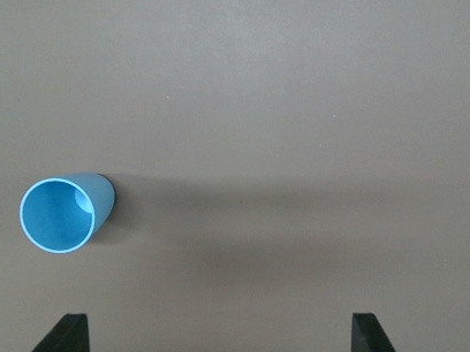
[request] Relative to the gripper, how far over to the left or right is the cup @ column 63, row 209 in centimetres?
[reply] left 21.4
[request] How much farther forward along the gripper's axis is the cup @ column 63, row 209 than the fingertips in centimetres?
[reply] 36.9
